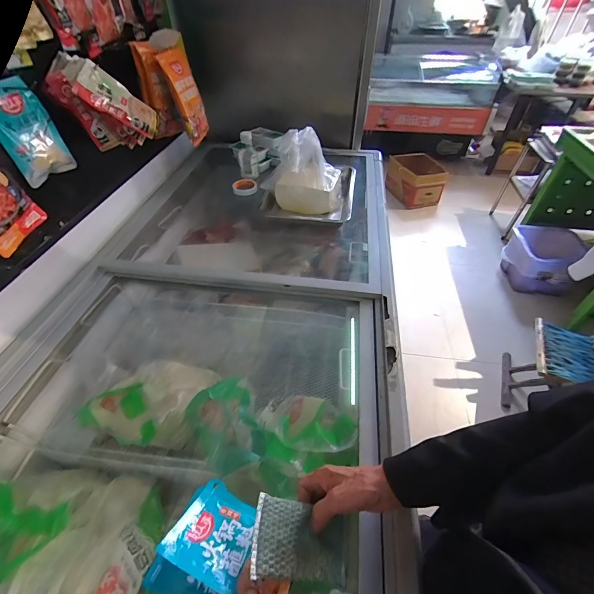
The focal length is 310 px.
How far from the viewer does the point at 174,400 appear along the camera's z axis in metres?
0.639

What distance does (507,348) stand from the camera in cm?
190.4

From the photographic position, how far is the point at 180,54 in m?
0.994

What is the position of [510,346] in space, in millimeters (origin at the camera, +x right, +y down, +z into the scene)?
(1308, 305, 1907)

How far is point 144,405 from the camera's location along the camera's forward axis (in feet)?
2.063

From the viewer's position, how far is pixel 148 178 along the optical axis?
114.1cm

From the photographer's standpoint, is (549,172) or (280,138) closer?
(280,138)

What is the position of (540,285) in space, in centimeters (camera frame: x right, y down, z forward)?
(151.0, -7.2, 192.8)

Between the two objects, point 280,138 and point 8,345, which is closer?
point 8,345

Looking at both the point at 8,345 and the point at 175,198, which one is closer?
the point at 8,345

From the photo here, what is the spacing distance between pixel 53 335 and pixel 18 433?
0.207 meters

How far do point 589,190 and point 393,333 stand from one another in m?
2.308

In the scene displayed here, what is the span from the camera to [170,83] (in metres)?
0.949

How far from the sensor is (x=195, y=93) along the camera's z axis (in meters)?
1.047

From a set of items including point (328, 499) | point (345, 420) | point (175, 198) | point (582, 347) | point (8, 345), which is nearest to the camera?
point (328, 499)

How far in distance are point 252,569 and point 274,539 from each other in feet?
0.127

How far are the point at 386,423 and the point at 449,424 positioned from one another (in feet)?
3.694

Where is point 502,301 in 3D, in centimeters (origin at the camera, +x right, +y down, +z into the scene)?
(134.9, 2.7, 203.6)

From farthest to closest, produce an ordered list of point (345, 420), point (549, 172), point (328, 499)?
1. point (549, 172)
2. point (345, 420)
3. point (328, 499)

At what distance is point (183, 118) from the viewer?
1.018 m

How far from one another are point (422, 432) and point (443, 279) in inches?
42.61

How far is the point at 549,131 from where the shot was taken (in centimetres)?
204.5

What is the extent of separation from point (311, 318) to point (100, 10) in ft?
3.164
